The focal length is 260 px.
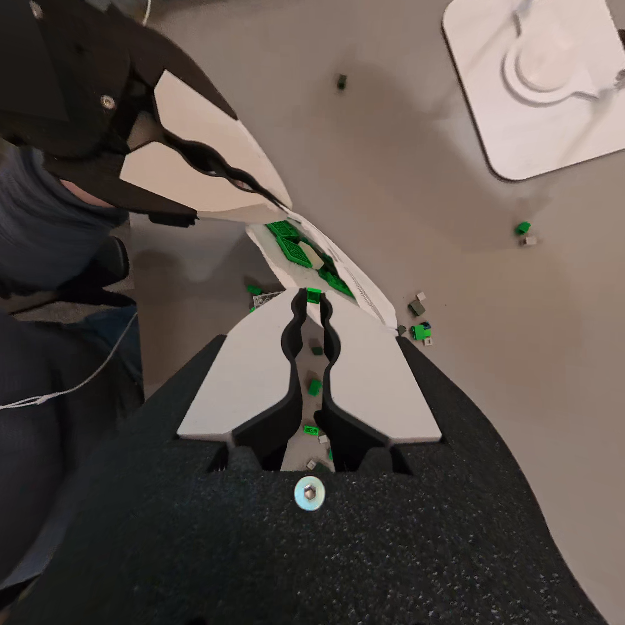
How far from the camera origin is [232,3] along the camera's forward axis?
12.92 inches

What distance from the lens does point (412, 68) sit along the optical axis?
30.8cm

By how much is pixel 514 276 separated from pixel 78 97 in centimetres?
38.0

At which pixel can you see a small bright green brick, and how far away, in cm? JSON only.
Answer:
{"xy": [313, 295], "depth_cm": 13.5}

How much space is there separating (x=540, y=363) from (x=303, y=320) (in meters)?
0.30

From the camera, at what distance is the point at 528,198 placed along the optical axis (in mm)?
292

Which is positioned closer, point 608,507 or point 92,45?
point 92,45

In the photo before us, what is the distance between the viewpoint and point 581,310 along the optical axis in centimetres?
28.3

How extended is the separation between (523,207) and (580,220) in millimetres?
61

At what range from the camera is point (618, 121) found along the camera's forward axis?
11.15 inches

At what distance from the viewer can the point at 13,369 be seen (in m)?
0.26

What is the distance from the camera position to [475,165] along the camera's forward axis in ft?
0.98

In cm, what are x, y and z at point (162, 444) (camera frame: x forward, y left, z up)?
(6.1, 3.5, -3.1)

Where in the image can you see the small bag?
[355,287]

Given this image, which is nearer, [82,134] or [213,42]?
[82,134]

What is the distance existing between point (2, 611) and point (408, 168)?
35.86 inches

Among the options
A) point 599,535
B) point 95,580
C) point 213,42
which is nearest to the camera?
point 95,580

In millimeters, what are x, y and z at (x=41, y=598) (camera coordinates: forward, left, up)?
(41, 42, -44)

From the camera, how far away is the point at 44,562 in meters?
0.31
